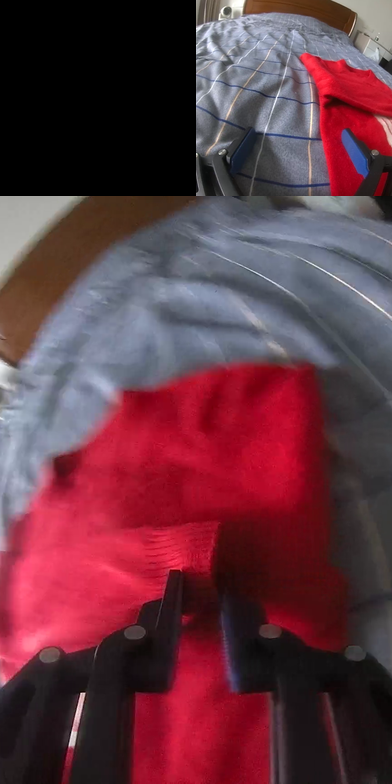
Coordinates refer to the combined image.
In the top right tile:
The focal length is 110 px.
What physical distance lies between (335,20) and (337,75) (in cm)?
163.2

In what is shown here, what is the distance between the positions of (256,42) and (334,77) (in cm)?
24.1

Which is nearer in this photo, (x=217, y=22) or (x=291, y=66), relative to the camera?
(x=291, y=66)

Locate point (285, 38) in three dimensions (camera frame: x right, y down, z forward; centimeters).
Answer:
(-3.3, -23.1, 39.0)

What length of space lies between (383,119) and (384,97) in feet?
0.34

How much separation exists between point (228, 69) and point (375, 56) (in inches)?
72.03

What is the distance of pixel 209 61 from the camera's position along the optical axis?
0.16m

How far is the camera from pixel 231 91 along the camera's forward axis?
0.12 meters

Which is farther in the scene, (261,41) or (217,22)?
(217,22)

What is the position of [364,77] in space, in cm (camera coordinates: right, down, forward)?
(21.2, -6.2, 28.4)

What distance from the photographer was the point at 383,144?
0.348 feet

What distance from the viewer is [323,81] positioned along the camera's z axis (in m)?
0.16

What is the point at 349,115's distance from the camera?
0.455 ft

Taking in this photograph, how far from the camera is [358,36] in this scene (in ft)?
4.76

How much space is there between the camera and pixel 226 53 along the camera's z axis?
0.20 m

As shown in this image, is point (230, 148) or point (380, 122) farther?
point (380, 122)

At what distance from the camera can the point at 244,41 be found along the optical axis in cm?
27.0
